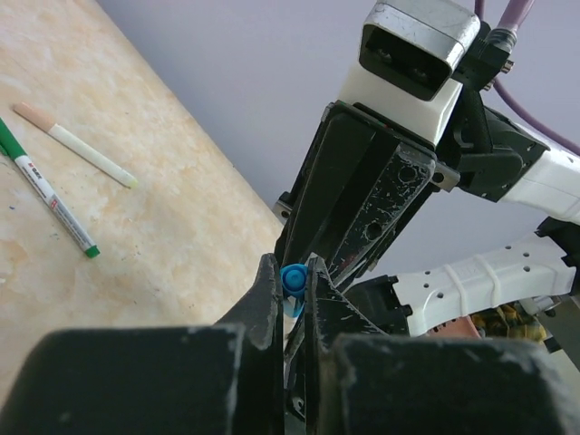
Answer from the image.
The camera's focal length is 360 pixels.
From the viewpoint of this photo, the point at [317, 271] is 11.9 cm away.
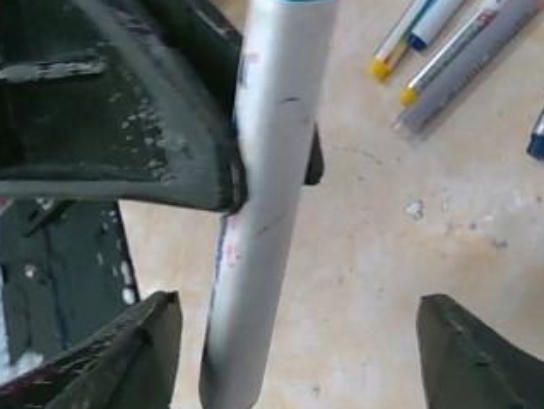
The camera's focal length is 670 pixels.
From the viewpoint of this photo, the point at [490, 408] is 8.6 cm away.
